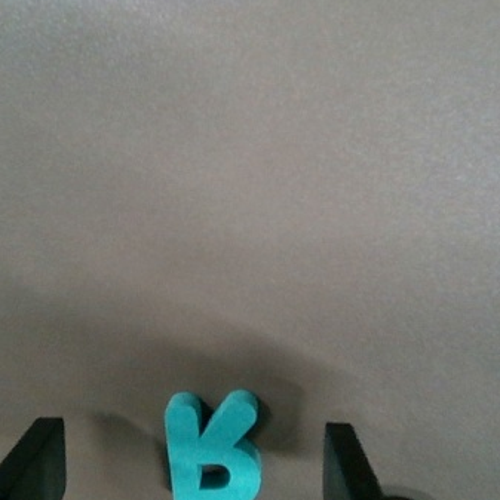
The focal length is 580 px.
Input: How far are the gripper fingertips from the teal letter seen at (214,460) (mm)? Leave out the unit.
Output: 13
